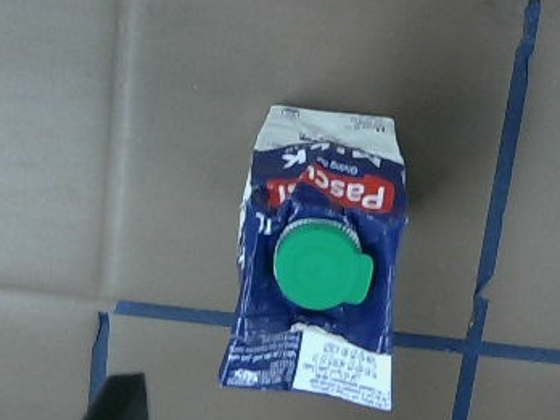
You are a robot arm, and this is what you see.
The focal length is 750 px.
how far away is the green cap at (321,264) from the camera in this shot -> Approx. 10.4in.
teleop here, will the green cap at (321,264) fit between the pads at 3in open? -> Yes.
